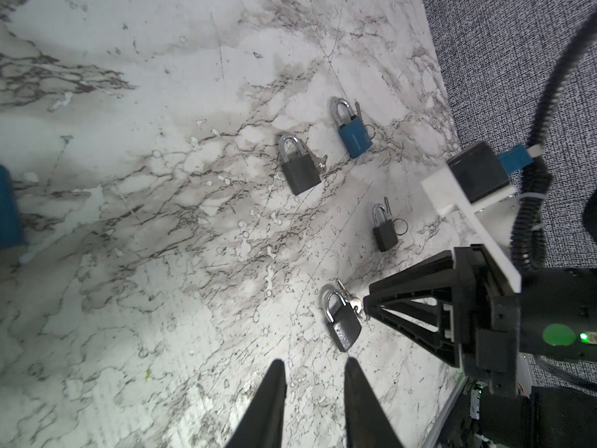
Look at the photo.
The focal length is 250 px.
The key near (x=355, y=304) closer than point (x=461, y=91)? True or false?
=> True.
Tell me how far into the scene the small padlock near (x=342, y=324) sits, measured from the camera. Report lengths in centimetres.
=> 22.6 centimetres.
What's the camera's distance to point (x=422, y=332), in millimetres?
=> 194 millimetres.
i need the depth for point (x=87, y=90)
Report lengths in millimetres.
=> 157 millimetres.
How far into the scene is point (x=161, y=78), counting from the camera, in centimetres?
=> 18.2 centimetres.
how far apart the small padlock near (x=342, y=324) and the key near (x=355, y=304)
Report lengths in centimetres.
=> 3.4 centimetres.
